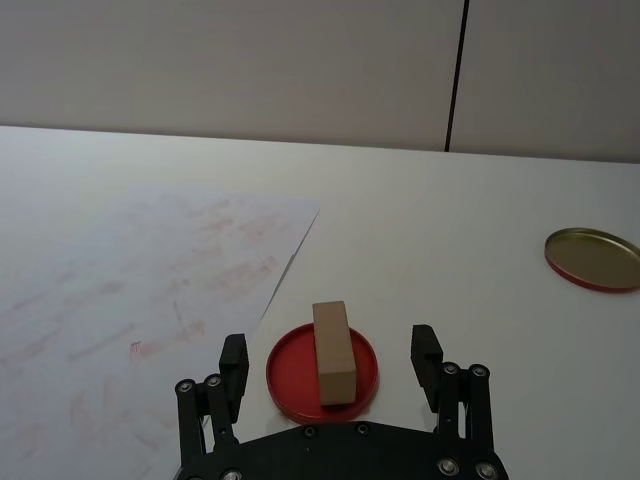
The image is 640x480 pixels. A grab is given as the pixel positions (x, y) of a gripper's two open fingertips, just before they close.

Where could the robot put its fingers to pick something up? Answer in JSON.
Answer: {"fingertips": [[299, 369], [368, 365]]}

